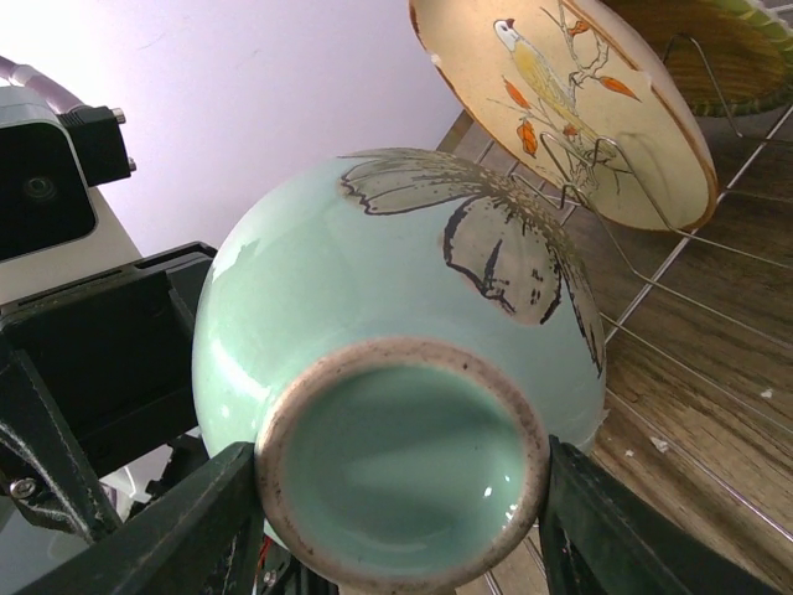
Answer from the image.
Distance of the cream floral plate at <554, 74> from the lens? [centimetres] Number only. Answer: 25.4
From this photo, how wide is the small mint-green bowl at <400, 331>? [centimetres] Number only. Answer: 8.8
